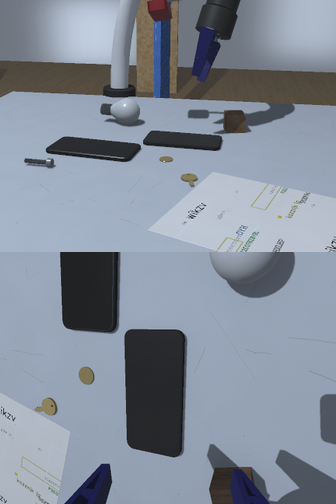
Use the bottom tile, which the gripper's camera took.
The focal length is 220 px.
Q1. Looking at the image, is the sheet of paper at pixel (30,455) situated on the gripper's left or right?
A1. left

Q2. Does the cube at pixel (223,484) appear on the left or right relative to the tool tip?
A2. right

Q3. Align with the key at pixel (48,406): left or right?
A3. left

